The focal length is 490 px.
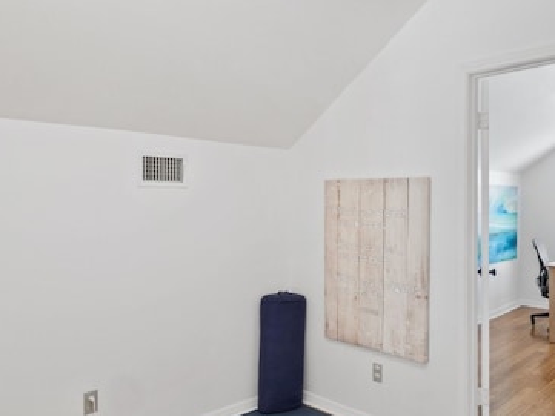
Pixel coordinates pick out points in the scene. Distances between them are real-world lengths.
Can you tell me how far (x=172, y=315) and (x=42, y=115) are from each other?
1.31 meters

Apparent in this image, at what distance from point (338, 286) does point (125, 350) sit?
4.42 ft

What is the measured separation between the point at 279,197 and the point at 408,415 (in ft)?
5.62

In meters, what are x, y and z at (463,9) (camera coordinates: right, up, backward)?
(1.03, 1.09, -2.60)

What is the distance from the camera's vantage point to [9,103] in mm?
2421

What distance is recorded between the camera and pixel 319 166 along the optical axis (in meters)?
3.43

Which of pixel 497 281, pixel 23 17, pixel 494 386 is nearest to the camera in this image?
pixel 23 17

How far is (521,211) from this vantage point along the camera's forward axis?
628 cm

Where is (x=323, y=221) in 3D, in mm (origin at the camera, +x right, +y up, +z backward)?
(333, -98, -3397)

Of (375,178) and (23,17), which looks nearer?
(23,17)

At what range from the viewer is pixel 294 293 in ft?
11.7

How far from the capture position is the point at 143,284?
2.94 m

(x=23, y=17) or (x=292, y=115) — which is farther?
(x=292, y=115)

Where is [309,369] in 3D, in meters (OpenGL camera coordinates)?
(0.24, -1.16, -3.49)

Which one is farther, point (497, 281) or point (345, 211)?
point (497, 281)

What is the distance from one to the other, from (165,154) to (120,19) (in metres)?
0.94

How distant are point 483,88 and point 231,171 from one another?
5.47ft

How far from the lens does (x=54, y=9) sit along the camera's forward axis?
2088 mm

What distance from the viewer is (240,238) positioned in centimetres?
339

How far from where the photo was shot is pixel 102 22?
221 cm

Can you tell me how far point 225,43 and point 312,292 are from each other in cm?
179

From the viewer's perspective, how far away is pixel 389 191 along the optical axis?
9.63 feet

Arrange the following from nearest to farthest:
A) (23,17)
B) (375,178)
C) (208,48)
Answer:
(23,17)
(208,48)
(375,178)
